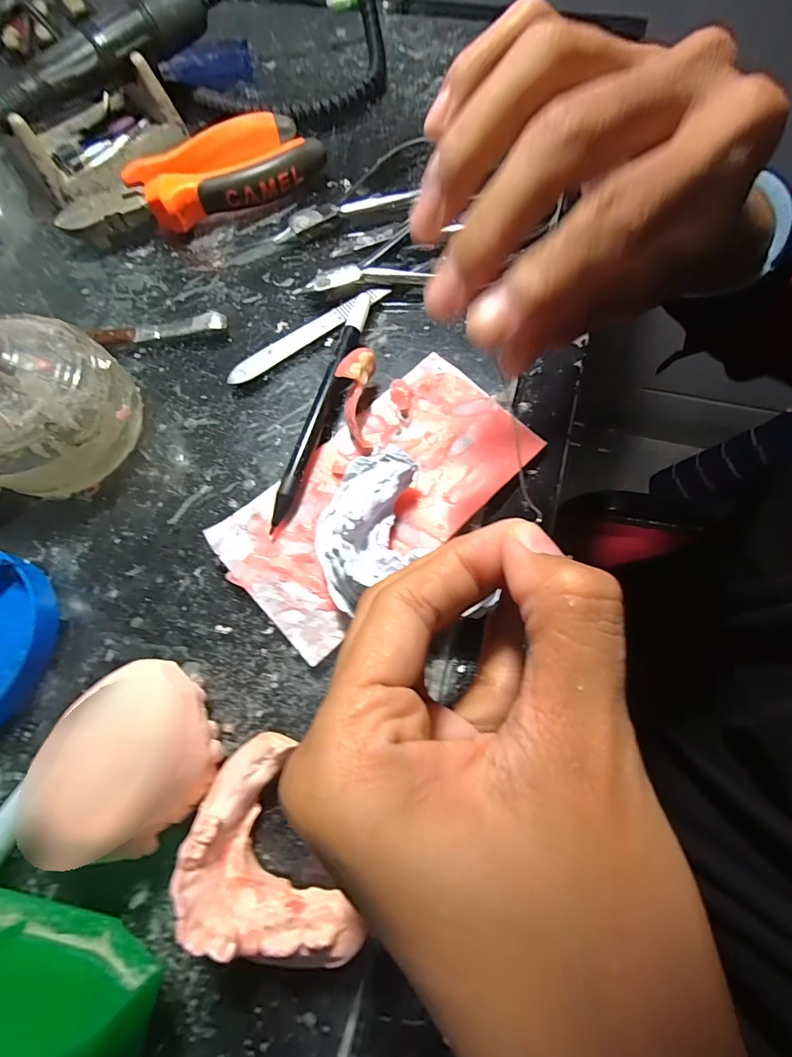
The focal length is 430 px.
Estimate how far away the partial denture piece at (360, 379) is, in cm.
20.2
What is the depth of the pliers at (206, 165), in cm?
26.0
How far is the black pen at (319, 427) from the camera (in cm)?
20.7
